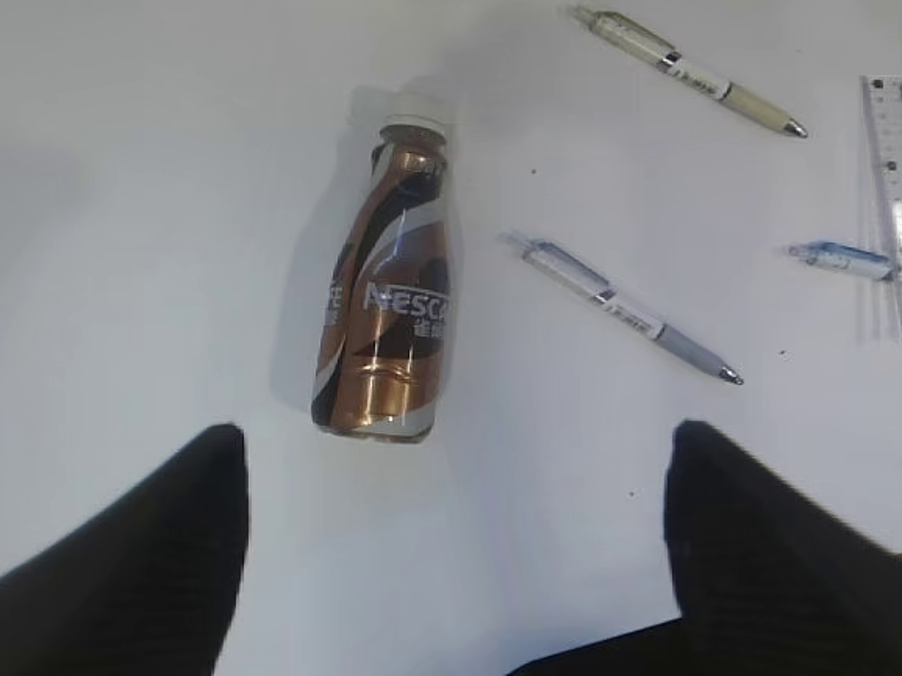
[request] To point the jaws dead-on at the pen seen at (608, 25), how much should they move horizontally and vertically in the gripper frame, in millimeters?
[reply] 84 millimeters to the right; 48 millimeters up
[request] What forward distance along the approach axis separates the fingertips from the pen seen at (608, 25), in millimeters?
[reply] about 339 millimeters
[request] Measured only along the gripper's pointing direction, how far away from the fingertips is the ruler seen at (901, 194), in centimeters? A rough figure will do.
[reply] about 33 centimeters
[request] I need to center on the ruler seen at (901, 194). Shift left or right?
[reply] right
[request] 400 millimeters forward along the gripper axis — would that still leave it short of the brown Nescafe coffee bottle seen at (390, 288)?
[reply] no
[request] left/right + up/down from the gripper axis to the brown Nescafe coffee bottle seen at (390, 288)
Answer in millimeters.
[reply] 28 millimeters to the left; 55 millimeters down
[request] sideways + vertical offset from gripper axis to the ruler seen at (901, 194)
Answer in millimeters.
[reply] 255 millimeters to the right; 44 millimeters down
